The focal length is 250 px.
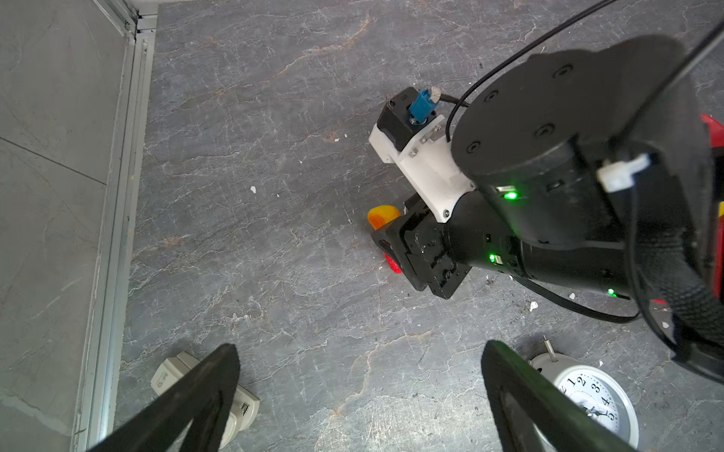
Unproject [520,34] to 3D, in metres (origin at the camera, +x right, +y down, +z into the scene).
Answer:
(0.259, -0.279, 0.413)

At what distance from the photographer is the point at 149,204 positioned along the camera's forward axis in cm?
33.0

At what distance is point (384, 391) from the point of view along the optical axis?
11.01 inches

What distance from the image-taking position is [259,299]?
0.986ft

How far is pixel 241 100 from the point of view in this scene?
36.9cm

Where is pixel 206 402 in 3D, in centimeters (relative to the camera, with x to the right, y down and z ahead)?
(-4.8, 5.3, 7.8)

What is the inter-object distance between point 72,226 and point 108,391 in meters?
0.189

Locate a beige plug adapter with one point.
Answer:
(172, 376)

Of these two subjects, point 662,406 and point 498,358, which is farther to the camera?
point 662,406

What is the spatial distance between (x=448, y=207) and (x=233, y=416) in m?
0.260

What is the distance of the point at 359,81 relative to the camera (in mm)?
382

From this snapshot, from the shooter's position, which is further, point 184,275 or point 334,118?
point 334,118

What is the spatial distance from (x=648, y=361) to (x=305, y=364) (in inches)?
15.53

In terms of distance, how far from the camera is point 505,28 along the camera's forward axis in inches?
16.34

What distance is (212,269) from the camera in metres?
0.308

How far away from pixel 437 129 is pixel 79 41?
49.9cm

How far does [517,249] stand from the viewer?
0.162 m

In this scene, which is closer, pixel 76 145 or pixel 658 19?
pixel 76 145
